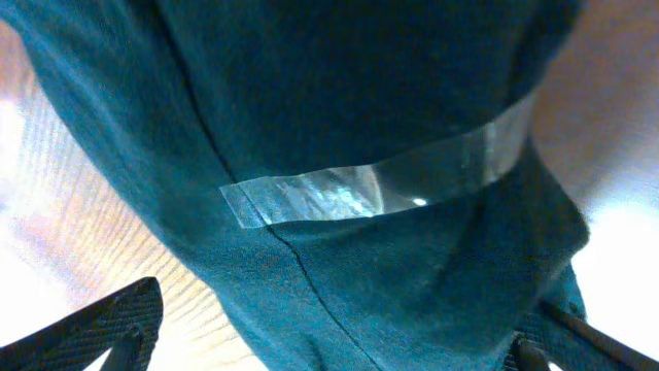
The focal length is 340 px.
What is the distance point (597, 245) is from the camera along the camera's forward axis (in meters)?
0.085

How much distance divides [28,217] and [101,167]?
0.107 meters

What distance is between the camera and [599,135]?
0.073 metres

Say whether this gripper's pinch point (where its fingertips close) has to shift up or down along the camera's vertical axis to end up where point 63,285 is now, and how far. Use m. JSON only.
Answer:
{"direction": "down", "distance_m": 0.036}

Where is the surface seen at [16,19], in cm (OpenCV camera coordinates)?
(-11.0, -5.8, 11.8)

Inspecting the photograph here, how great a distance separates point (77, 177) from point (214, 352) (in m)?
0.121

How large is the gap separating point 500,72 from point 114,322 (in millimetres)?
102

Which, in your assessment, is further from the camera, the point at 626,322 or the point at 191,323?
the point at 191,323

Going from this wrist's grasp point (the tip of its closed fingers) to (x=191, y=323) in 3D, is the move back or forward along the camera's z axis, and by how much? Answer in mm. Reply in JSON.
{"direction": "forward", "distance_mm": 92}

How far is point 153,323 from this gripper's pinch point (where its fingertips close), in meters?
0.048

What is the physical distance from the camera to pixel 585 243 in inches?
3.40

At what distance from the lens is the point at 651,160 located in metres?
0.072

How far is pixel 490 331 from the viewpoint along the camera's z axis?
9.4 centimetres

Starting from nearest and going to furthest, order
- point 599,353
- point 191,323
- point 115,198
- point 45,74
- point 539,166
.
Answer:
point 599,353 < point 539,166 < point 45,74 < point 115,198 < point 191,323

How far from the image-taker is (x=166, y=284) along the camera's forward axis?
0.575 feet

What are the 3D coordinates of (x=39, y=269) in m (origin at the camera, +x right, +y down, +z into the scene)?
(-0.199, 0.059, 0.230)

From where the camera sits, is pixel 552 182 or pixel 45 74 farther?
pixel 45 74

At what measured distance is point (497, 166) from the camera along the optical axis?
80 millimetres

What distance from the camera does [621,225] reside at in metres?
0.081

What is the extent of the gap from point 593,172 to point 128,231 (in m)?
0.184

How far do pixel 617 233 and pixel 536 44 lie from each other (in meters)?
0.052

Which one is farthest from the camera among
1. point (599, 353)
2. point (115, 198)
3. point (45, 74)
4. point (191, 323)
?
point (191, 323)

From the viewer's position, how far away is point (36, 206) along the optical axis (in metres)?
0.187

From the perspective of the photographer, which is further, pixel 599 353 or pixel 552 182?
pixel 552 182

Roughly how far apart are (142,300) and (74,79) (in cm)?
8.7

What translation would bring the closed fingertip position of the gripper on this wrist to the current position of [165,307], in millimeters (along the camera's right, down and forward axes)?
(-91, 35, 94)

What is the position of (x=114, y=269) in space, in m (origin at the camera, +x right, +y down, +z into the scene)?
(-0.121, 0.049, 0.189)
